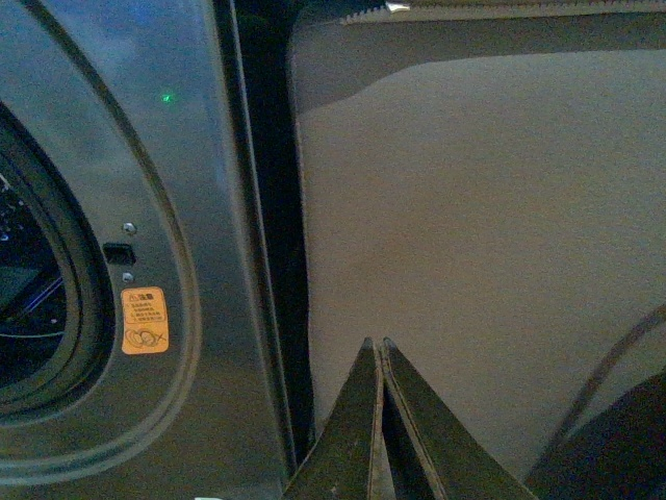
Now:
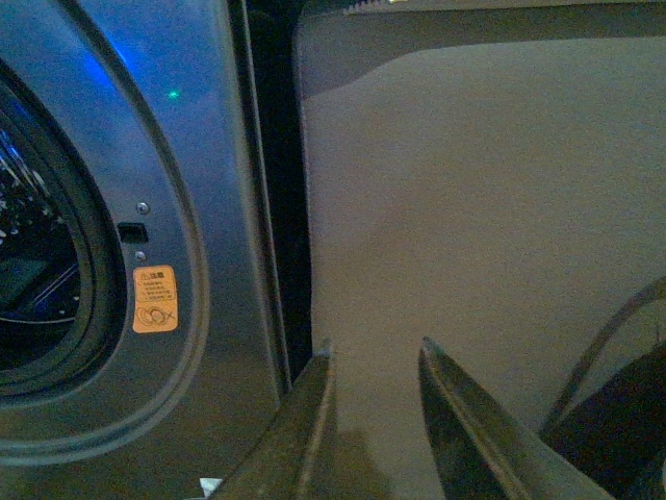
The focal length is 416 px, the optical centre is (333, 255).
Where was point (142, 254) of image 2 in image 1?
[129, 275]
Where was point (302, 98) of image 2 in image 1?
[297, 112]
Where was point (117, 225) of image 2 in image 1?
[102, 245]
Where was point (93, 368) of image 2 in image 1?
[82, 388]
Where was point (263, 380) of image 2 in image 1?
[260, 400]
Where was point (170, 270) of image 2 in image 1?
[159, 292]
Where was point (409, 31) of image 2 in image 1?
[412, 42]
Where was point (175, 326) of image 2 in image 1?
[166, 347]
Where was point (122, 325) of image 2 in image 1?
[111, 346]
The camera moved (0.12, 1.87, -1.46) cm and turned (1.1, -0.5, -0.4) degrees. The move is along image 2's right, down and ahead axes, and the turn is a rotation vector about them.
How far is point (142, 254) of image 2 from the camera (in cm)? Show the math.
Same point in image 1: (129, 275)
Lens distortion: small
Corrected for the turn = (129, 275) rotated by (-1.1, 0.5, 0.4) degrees = (133, 282)
Parallax in y = 282 - 254 = 28 px
Pixels from centre = 282 - 255 = 27 px
Depth = (focal length · move down - pixels from centre · move ahead) / parallax = (416 · 1.87 - 27 · (-1.46)) / 28 = (777.92 - (-39.42)) / 28 = 817.34 / 28 = 29.2 cm
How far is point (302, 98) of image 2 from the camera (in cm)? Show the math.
Same point in image 1: (297, 112)
Lens distortion: small
Corrected for the turn = (297, 112) rotated by (-1.1, 0.5, 0.4) degrees = (302, 121)
Parallax in y = 121 - 98 = 23 px
Pixels from centre = 121 - 255 = -134 px
Depth = (focal length · move down - pixels from centre · move ahead) / parallax = (416 · 1.87 - (-134) · (-1.46)) / 23 = (777.92 - 195.64) / 23 = 582.28 / 23 = 25.3 cm
